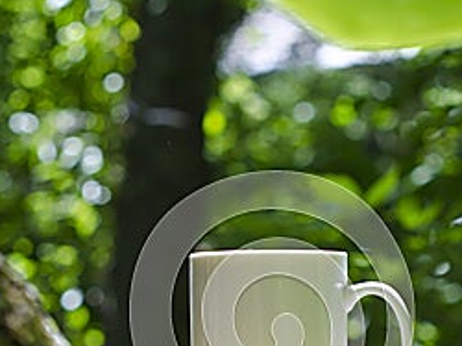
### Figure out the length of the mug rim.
About 8.3 centimetres.

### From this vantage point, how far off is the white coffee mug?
About 100.4 centimetres.

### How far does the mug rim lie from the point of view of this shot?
About 101.6 centimetres.

